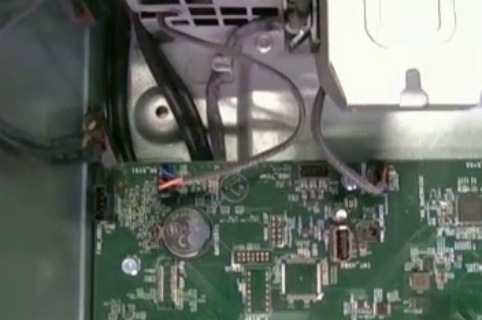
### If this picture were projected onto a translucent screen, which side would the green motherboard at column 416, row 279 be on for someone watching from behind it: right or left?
Left

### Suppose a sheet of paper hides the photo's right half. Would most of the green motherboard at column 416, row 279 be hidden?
Yes

